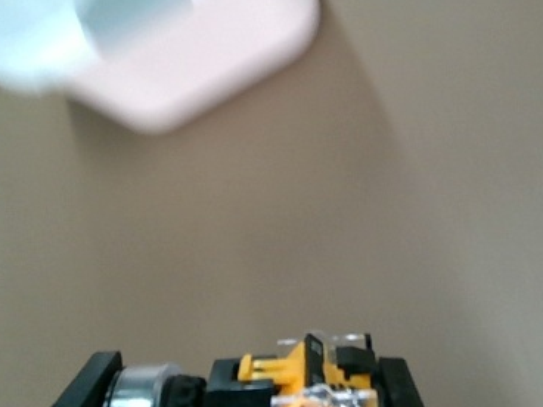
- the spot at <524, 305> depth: 34.3 cm
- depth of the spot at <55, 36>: 35.7 cm
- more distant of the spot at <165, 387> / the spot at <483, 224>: the spot at <483, 224>
